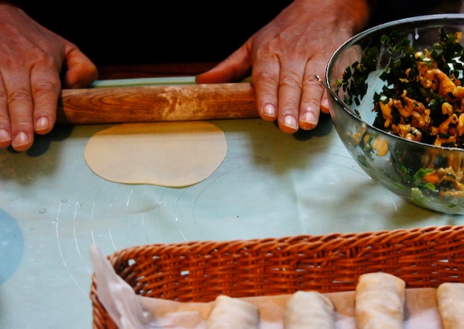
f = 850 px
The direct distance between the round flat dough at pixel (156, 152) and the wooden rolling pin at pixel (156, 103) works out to 1.7 inches.
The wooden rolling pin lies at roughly 27.9 inches from the camera.
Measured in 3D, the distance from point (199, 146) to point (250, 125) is 1.9 inches.
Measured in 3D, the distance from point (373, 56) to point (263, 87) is 3.9 inches.
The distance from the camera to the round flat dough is 27.3 inches.
